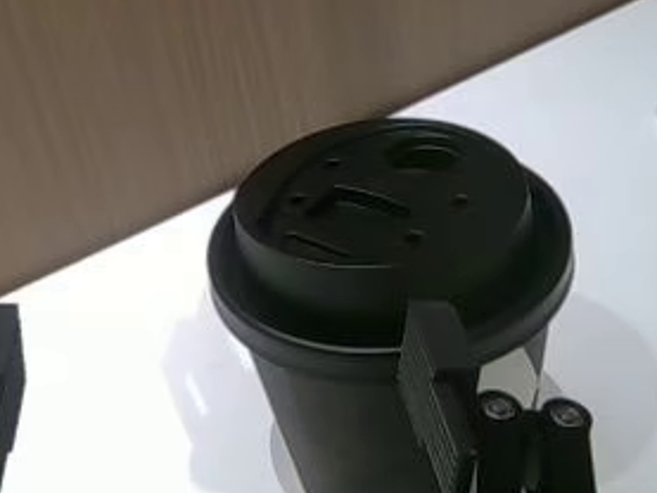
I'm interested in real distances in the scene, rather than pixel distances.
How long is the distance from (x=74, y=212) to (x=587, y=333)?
0.713ft

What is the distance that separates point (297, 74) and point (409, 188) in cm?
21.8

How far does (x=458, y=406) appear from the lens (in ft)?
0.497

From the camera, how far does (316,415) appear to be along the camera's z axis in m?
0.234

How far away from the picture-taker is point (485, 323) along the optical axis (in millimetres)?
216

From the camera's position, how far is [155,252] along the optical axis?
432 mm

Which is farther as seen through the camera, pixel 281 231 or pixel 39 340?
pixel 39 340

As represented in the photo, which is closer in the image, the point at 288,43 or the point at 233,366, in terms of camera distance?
the point at 233,366

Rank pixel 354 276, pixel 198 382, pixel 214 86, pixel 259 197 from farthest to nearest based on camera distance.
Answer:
pixel 214 86
pixel 198 382
pixel 259 197
pixel 354 276

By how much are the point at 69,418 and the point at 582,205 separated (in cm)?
23.0

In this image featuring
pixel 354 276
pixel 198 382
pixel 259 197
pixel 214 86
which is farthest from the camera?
pixel 214 86

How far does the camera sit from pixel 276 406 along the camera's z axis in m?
0.250

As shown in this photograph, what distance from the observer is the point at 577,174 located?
1.423 ft

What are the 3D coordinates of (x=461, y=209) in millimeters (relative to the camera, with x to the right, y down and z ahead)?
(31, -9, 230)

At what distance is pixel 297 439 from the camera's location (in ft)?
0.823

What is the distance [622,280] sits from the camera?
377 mm

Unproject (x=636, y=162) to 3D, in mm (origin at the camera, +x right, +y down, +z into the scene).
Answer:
(134, -38, 435)

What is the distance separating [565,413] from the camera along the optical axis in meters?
0.151

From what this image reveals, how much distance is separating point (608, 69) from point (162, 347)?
10.77 inches

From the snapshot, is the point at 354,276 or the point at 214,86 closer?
the point at 354,276

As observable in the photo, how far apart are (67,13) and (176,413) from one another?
0.535ft

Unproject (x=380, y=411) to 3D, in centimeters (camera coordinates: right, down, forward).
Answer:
(1.1, 3.8, 22.7)

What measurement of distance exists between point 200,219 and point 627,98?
0.216 meters
